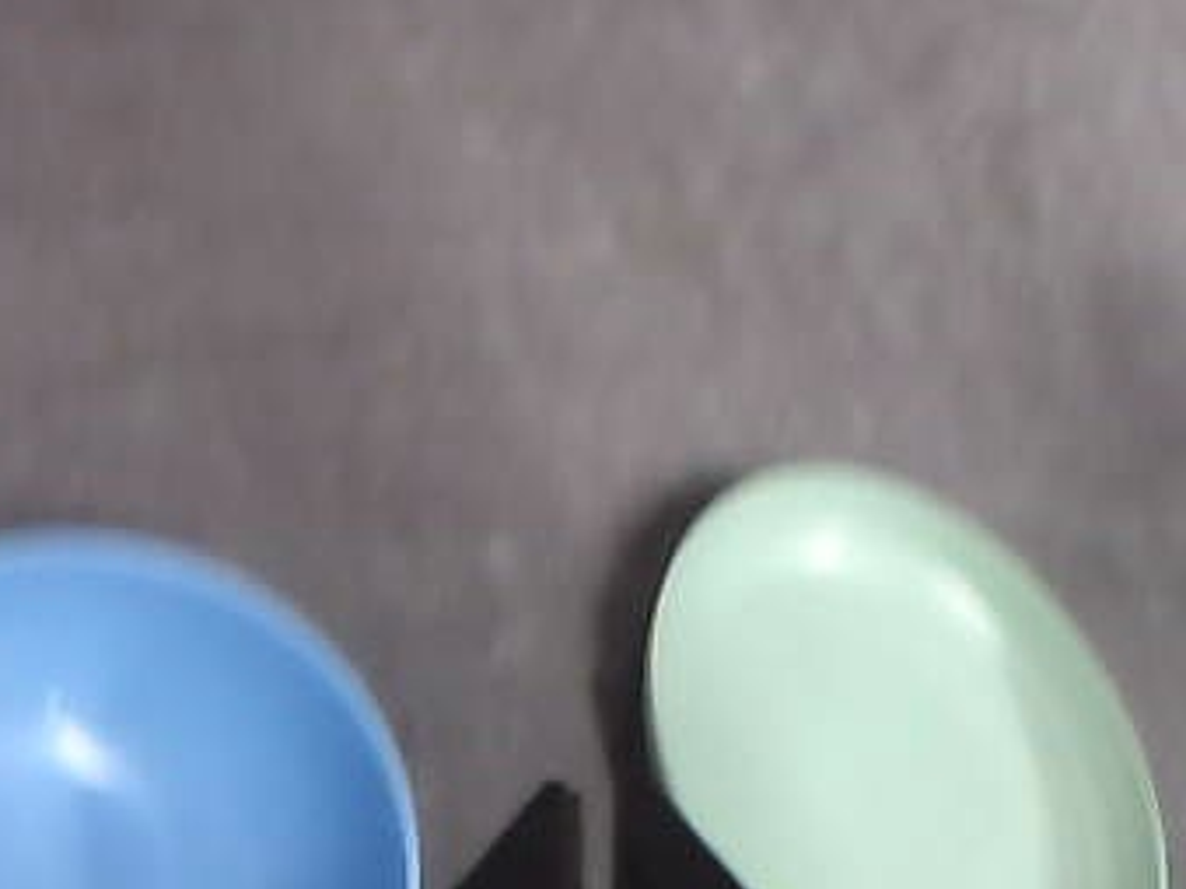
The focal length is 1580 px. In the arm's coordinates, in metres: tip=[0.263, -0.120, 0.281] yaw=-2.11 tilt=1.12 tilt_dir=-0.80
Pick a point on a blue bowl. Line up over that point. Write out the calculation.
Blue bowl: at (64, 831)
Going straight down, the gripper lands: below the image
Error right in the image: about -0.003 m
Error up in the image: about 0.110 m
Image right, in the arm's axes = (cos(yaw), sin(yaw)) = (cos(-2.11), sin(-2.11)) = (-0.513, -0.858)
Image up, in the arm's axes = (-sin(yaw), cos(yaw)) = (0.858, -0.513)
Move = error right * image right + error up * image up = -0.003 * (-0.513, -0.858) + 0.110 * (0.858, -0.513) = (0.096, -0.054) m
Goal = tip + move = (0.263, -0.120) + (0.096, -0.054) = (0.359, -0.174) m
Distance to move = sqrt(0.096^2 + (-0.054)^2) = 0.110 m
Lined up before moving (within 0.02 m)? 0.110 >= 0.02, so no
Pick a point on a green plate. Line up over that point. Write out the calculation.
Green plate: at (897, 740)
Going straight down, the gripper lands: below the image
Error right in the image: about 0.250 m
Error up in the image: about 0.205 m
Image right, in the arm's axes = (cos(yaw), sin(yaw)) = (cos(-2.11), sin(-2.11)) = (-0.513, -0.858)
Image up, in the arm's axes = (-sin(yaw), cos(yaw)) = (0.858, -0.513)
Move = error right * image right + error up * image up = 0.250 * (-0.513, -0.858) + 0.205 * (0.858, -0.513) = (0.048, -0.320) m
Goal = tip + move = (0.263, -0.120) + (0.048, -0.320) = (0.311, -0.440) m
Distance to move = sqrt(0.048^2 + (-0.320)^2) = 0.324 m
Lined up before moving (within 0.02 m)? 0.324 >= 0.02, so no
